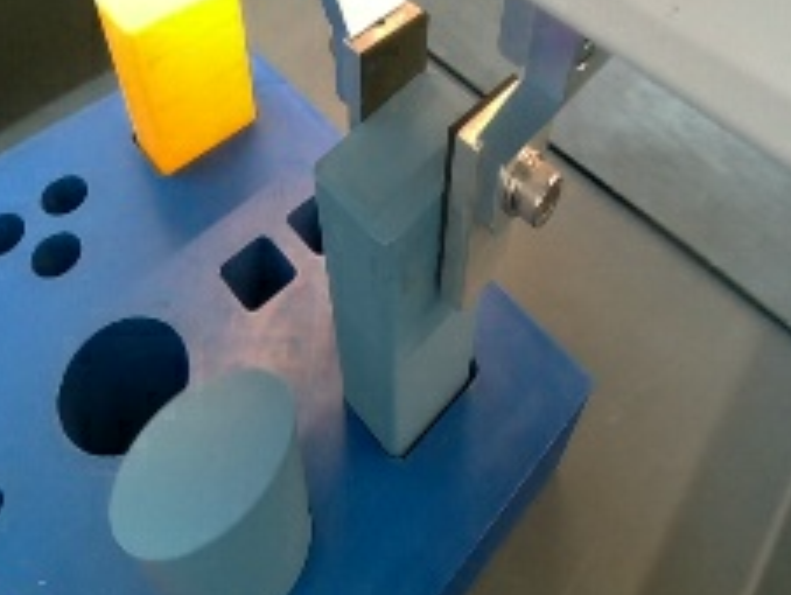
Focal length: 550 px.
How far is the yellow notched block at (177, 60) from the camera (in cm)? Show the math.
True span: about 5.1 cm
Opposite edges: (121, 78), (248, 39)
Span in pixels = sqrt((248 - 121)^2 + (78 - 39)^2) = 133 px
Depth = focal length * true span / span in pixels = 550 * 5.1 / 133 = 21.1 cm
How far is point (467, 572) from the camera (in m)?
0.17
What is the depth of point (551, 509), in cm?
22.1
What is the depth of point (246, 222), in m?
0.22
